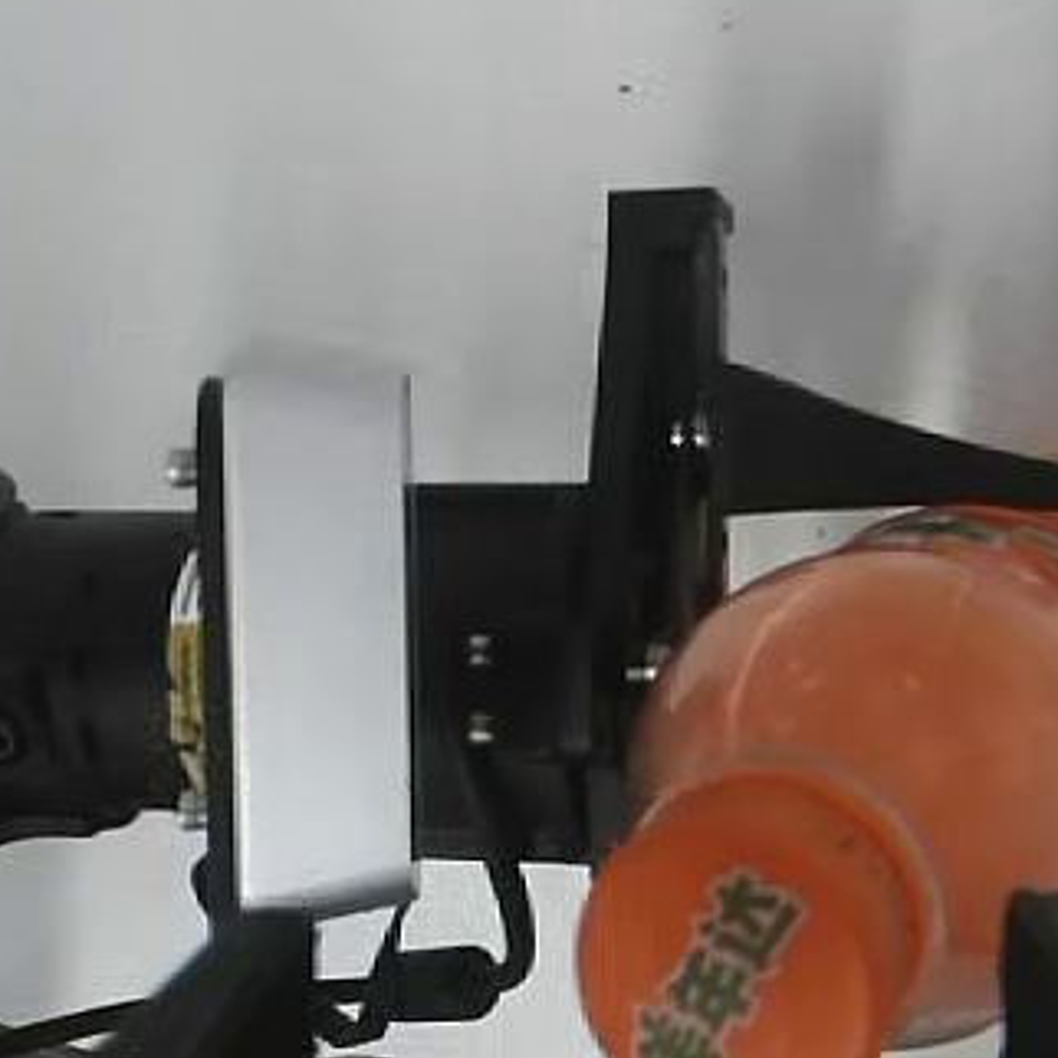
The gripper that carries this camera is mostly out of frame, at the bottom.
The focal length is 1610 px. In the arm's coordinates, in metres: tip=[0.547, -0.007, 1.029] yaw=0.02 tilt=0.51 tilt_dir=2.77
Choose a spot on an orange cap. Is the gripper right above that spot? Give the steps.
Orange cap: at (760, 921)
Where the gripper would land: (756, 936)
Gap right in the image ≈ 0.000 m
Gap up in the image ≈ 0.001 m
Image right, in the arm's axes = (cos(yaw), sin(yaw)) = (cos(0.02), sin(0.02)) = (1.000, 0.020)
Image up, in the arm's axes = (-sin(yaw), cos(yaw)) = (-0.020, 1.000)
Move = gap right · image right + gap up · image up = 0.000 · (1.000, 0.020) + 0.001 · (-0.020, 1.000) = (0.000, 0.001) m
Goal = tip + move = (0.547, -0.007) + (0.000, 0.001) = (0.547, -0.006) m
Distance to move = √(0.000² + 0.001²) = 0.001 m
Lined up (within 0.02 m)? 0.001 < 0.02, so yes
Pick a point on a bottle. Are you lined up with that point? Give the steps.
Bottle: at (908, 734)
Where the gripper would land: (756, 936)
Gap right in the image ≈ 0.001 m
Gap up in the image ≈ 0.008 m
Image right, in the arm's axes = (cos(yaw), sin(yaw)) = (cos(0.02), sin(0.02)) = (1.000, 0.020)
Image up, in the arm's axes = (-sin(yaw), cos(yaw)) = (-0.020, 1.000)
Move = gap right · image right + gap up · image up = 0.001 · (1.000, 0.020) + 0.008 · (-0.020, 1.000) = (0.001, 0.008) m
Goal = tip + move = (0.547, -0.007) + (0.001, 0.008) = (0.548, 0.001) m
Distance to move = √(0.001² + 0.008²) = 0.008 m
Lined up (within 0.02 m)? 0.008 < 0.02, so yes
